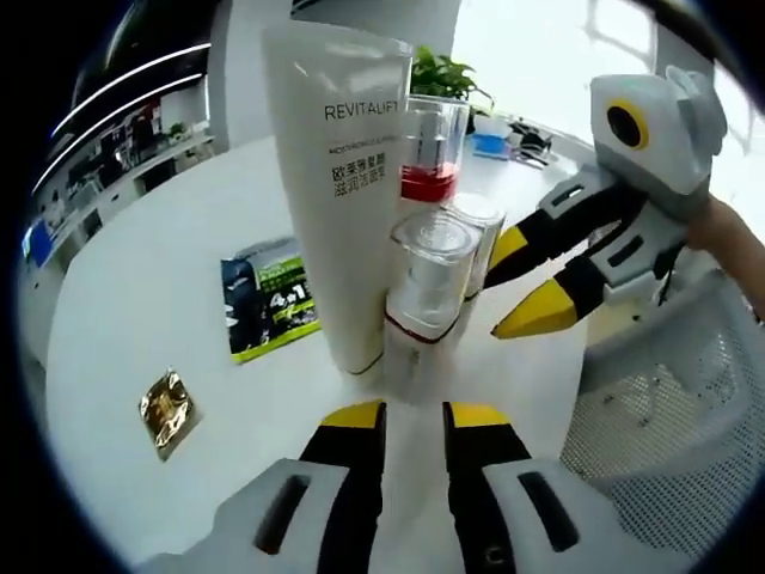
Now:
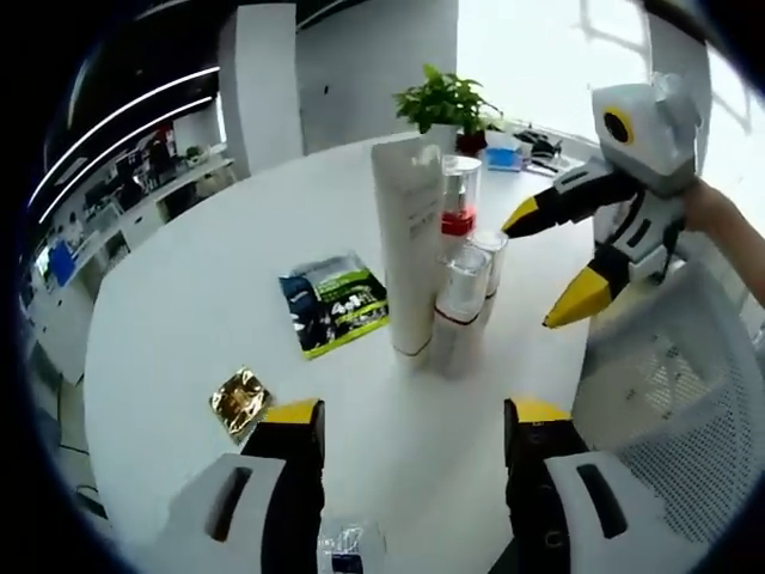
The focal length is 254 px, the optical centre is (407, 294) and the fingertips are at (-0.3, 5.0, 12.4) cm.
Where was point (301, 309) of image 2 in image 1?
[237, 300]
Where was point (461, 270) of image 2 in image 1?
[430, 255]
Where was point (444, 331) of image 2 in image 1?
[399, 343]
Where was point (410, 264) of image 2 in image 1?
[337, 235]
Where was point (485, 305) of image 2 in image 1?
[464, 309]
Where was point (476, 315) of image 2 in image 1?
[449, 326]
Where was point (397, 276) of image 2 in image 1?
[311, 249]
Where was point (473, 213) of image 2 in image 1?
[454, 174]
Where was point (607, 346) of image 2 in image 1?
[610, 362]
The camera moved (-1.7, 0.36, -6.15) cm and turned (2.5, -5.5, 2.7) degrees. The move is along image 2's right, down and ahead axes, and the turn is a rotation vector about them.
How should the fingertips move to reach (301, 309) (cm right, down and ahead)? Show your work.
In image 1: (237, 300)
Lens distortion: too large to triangulate
Depth by eye ≈ 27.9 cm
Right of the camera ≈ -12.4 cm
Down from the camera ≈ 1.8 cm
From the fingertips = (right, down, depth) - fingertips = (-12.4, 1.8, 27.9) - (-0.3, 5.0, 12.4) = (-12.1, -3.2, 15.5) cm
Between the fingers? no
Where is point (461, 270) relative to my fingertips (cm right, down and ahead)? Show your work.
In image 1: (430, 255)
Lens distortion: too large to triangulate
Depth by eye ≈ 14.2 cm
Right of the camera = (x - centre x) * depth / focal length = (461 - 407) * 14.2 / 254 = 3.0 cm
Down from the camera = (y - centre y) * depth / focal length = (270 - 294) * 14.2 / 254 = -1.3 cm
From the fingertips = (right, down, depth) - fingertips = (3.0, -1.3, 14.2) - (-0.3, 5.0, 12.4) = (3.3, -6.3, 1.8) cm
Between the fingers? no
